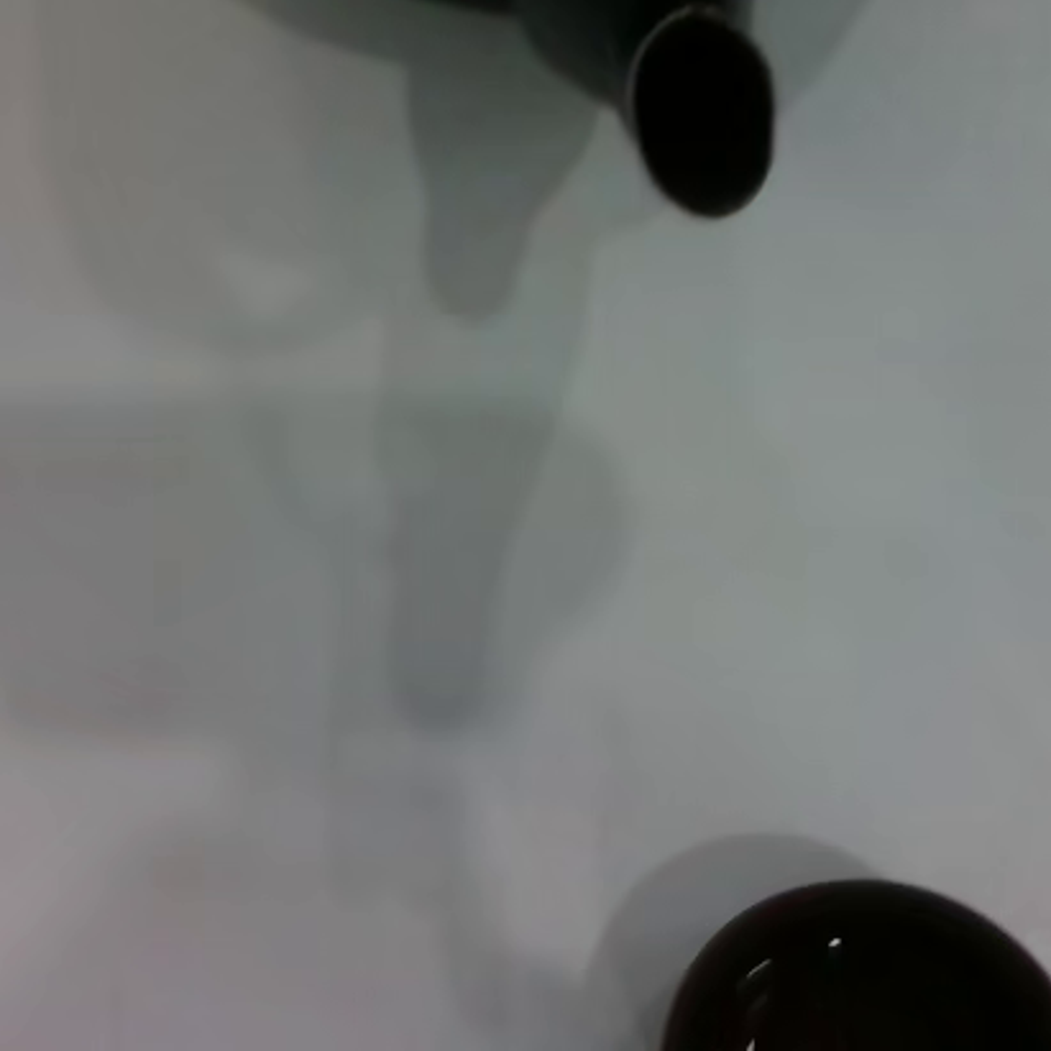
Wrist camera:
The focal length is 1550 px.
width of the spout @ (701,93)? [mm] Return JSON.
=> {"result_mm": 13}
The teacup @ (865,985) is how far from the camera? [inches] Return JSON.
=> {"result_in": 8}
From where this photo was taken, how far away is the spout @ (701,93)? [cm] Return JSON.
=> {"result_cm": 14}
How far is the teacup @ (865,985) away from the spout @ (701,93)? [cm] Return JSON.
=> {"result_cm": 11}
